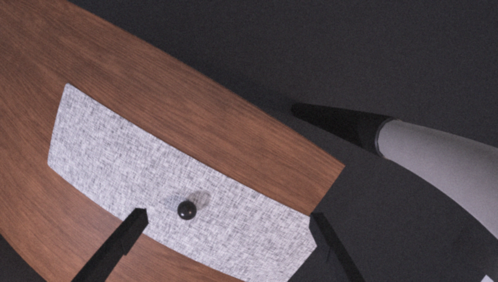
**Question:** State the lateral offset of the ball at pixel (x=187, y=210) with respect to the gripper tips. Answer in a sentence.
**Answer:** The lateral offset of the ball at pixel (x=187, y=210) from the gripper fingertips is 10.0 centimetres to the left.

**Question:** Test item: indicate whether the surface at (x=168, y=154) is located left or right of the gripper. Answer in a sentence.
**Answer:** The surface at (x=168, y=154) is positioned to the gripper's left.

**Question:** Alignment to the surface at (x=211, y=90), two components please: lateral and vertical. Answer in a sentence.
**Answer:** To aim the arm at the surface at (x=211, y=90), jog it 5.1 centimetres to the left and 8.1 centimetres up.

